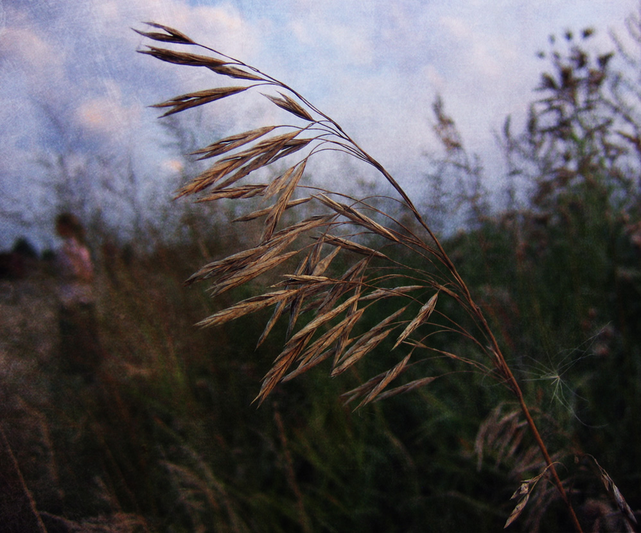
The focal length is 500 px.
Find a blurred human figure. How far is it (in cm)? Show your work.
Pixel: (76, 300)
Endpoints: (69, 213), (87, 381)
Apparent size = sqrt((87 - 69)**2 + (381 - 213)**2) = 169 px
Physical size ~ 125.0 cm
Distance = focal length * physical size / apparent size = 500 * 125.0 / 169 = 369.8 cm
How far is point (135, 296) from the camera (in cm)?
354.1
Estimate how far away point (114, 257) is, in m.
3.753
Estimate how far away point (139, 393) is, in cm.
349.6
